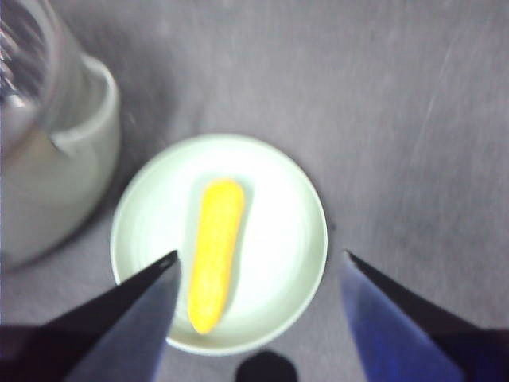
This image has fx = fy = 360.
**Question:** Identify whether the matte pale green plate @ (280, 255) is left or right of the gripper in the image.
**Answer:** Right.

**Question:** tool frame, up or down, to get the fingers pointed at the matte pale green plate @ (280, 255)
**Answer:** Down.

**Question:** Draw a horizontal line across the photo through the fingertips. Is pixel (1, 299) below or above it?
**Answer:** Below.

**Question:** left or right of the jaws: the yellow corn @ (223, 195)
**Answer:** Left.

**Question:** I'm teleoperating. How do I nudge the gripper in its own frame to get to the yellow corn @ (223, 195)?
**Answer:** 34 mm to the left, 52 mm down, 192 mm forward.

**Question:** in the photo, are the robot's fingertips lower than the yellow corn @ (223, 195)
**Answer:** Yes.

